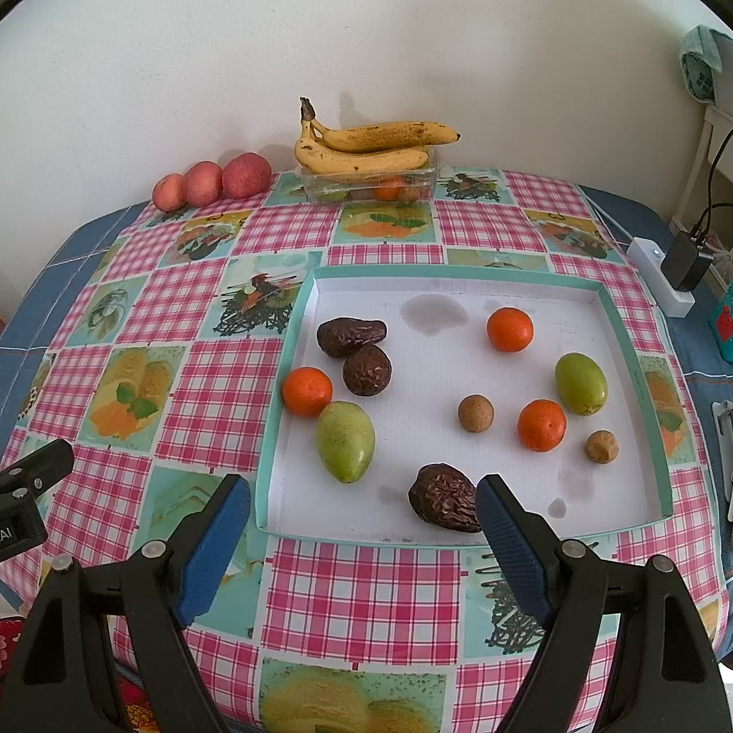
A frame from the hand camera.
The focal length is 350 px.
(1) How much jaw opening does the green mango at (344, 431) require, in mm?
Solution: Around 36 mm across.
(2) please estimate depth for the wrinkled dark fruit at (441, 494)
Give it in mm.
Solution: Roughly 187 mm from the viewpoint.
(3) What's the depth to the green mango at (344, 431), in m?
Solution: About 0.209 m.
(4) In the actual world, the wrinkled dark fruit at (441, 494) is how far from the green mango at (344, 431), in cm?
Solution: It comes to 6.9 cm.
